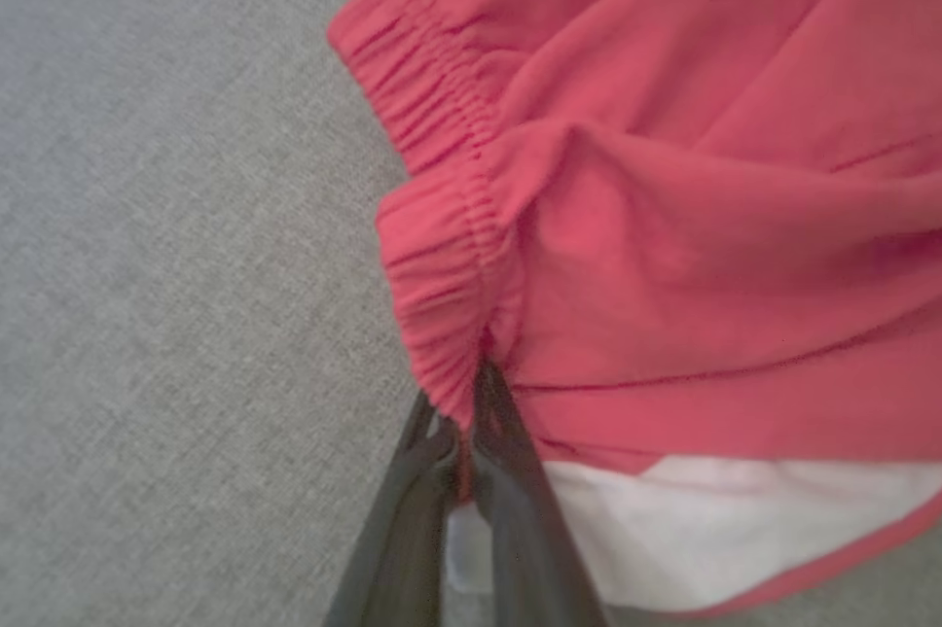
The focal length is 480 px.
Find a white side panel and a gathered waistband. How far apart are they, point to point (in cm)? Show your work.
White side panel: at (715, 518), depth ≈ 8.8 cm
Gathered waistband: at (443, 283), depth ≈ 7.8 cm
Gap in the image plane ≈ 6.6 cm
Depth gap = 8.8 - 7.8 = 1.0 cm
Total distance = √(gap in the image plane² + depth gap²) = √(6.6² + 1.0²) = 6.7 cm
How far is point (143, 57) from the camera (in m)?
0.13
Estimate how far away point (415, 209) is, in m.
0.08
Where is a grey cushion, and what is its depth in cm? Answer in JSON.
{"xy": [82, 302], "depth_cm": 10.7}
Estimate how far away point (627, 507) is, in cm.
8.8
